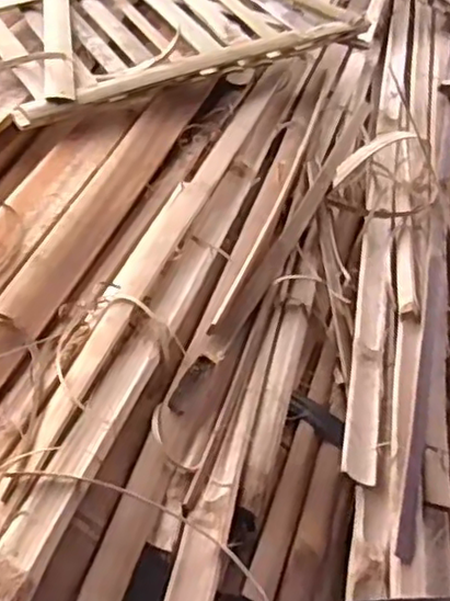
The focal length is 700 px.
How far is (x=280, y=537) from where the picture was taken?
59.6 cm

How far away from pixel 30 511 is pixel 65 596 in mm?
62

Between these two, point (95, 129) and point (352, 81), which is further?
point (352, 81)

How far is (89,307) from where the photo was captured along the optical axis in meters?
0.624

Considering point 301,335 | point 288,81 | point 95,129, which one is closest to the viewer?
point 301,335

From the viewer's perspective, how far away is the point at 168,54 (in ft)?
2.650

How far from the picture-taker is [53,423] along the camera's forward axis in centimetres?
53.7

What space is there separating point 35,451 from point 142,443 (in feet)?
0.318

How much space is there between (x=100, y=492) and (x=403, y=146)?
0.608 meters

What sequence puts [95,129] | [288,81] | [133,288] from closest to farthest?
[133,288], [95,129], [288,81]

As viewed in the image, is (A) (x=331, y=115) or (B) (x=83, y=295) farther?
(A) (x=331, y=115)

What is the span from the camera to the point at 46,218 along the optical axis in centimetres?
66.2

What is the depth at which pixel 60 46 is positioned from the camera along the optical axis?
30.84 inches

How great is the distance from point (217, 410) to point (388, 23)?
2.486 feet

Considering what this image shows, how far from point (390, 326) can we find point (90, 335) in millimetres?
316

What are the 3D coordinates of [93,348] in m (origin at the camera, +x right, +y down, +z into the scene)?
(-0.110, 0.040, 0.584)

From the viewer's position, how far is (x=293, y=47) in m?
0.867

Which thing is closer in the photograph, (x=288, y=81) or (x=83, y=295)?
(x=83, y=295)

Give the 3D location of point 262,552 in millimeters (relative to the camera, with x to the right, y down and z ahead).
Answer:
(29, 202, 582)

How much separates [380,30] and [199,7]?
32.5 cm

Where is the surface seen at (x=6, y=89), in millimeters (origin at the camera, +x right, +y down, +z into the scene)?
(-248, -238, 763)

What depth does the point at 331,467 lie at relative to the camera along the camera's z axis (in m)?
0.651

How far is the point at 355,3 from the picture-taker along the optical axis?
3.546 feet
